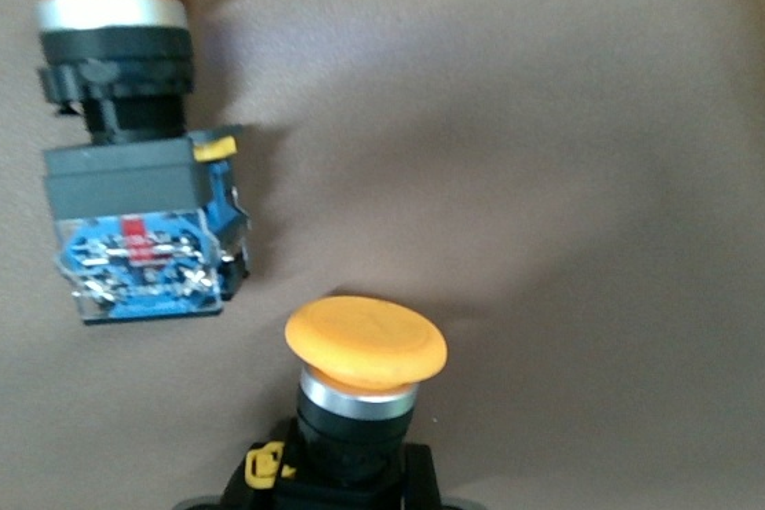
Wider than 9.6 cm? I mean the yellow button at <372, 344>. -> No
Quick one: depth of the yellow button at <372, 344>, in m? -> Close to 0.126 m.
